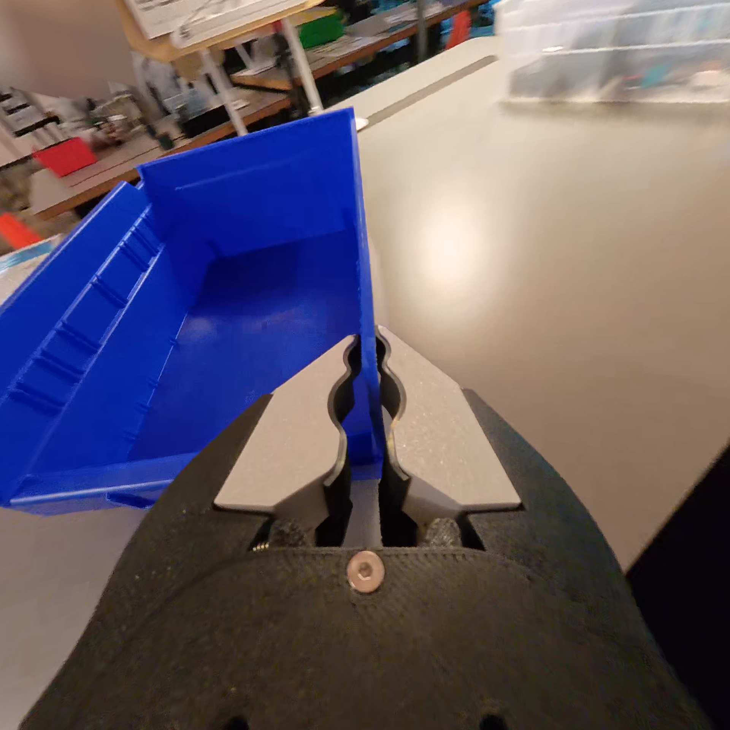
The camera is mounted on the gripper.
the broad beige table located at 553,276 distance from viewpoint:
9.5 inches
the blue bin located at 118,355 distance from viewpoint:
9.1 inches
the surface at 388,249 distance from viewpoint:
12.1 inches
